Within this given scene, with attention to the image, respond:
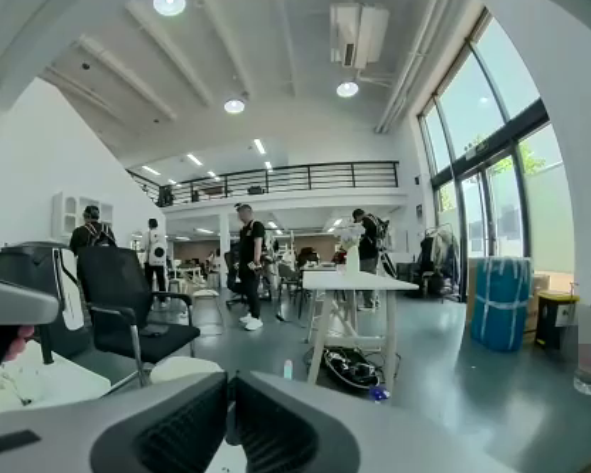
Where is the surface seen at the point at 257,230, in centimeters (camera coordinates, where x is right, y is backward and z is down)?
(-44.9, -258.8, -7.5)

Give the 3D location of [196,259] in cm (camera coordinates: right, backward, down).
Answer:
(-341.5, -690.6, 74.1)

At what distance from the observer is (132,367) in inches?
44.99

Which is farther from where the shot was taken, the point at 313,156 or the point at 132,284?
the point at 313,156

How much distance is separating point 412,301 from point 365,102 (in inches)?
208.80

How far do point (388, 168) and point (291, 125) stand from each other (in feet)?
9.440

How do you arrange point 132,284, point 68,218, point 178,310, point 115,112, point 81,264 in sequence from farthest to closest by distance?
1. point 115,112
2. point 178,310
3. point 68,218
4. point 132,284
5. point 81,264

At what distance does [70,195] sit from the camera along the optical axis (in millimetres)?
1949

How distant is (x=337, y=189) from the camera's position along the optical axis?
5814mm

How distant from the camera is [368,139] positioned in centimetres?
605.6

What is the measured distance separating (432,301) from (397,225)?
8.819 ft

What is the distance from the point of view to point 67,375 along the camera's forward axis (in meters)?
0.350

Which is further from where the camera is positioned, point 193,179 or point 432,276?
point 193,179

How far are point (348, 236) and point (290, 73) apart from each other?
555.6 centimetres

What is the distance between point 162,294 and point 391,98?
5952mm

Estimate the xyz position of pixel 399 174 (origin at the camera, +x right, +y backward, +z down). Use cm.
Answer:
(286.3, -587.7, -171.8)

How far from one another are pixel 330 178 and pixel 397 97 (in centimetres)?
258.6

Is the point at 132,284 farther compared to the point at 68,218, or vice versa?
the point at 68,218

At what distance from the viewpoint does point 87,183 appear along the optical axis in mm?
2320

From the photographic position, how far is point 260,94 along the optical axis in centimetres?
570.5

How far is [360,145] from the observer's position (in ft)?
19.908

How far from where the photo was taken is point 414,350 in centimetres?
189.2

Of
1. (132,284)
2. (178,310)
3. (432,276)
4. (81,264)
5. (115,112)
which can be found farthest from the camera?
(115,112)
